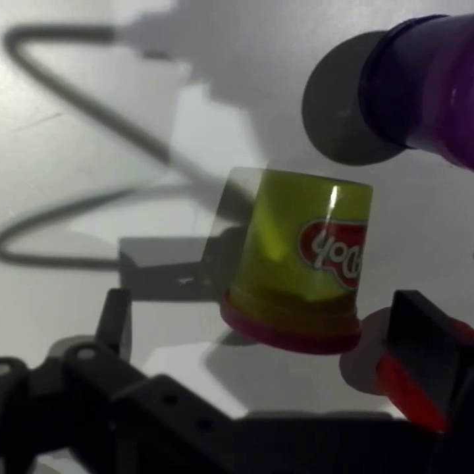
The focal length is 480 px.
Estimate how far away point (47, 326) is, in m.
0.208
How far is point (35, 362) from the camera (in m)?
0.215
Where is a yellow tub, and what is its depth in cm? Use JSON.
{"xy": [293, 244], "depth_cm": 15.7}
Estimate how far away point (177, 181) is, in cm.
18.6
